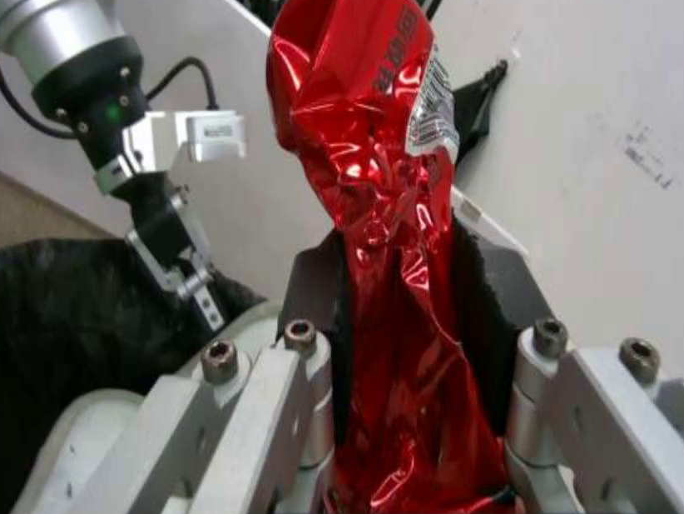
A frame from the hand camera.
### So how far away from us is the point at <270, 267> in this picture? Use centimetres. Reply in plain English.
In camera coordinates, the point at <270, 267> has a depth of 70.7cm.

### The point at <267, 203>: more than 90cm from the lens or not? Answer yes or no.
no

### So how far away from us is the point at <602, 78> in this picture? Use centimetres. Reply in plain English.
The estimated depth of the point at <602, 78> from the camera is 72.8cm.

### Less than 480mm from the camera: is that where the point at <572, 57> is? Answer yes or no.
no

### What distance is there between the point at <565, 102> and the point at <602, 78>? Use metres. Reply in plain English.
The point at <565, 102> and the point at <602, 78> sit about 0.076m from each other.

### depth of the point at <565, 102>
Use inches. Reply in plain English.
Measured from the camera, the point at <565, 102> is 31.2in away.

